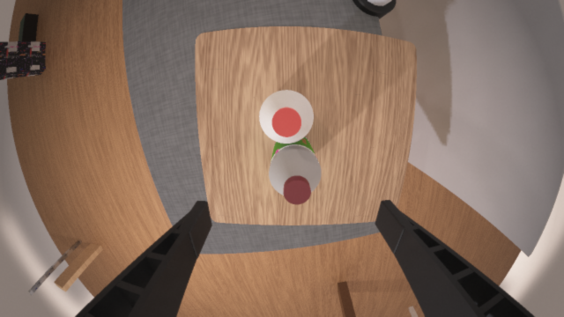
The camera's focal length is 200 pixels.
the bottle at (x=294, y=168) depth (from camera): 23.8 cm
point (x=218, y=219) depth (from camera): 43.3 cm
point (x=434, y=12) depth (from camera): 38.8 cm
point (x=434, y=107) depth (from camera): 55.6 cm
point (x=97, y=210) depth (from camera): 143.0 cm
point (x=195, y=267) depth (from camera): 156.0 cm
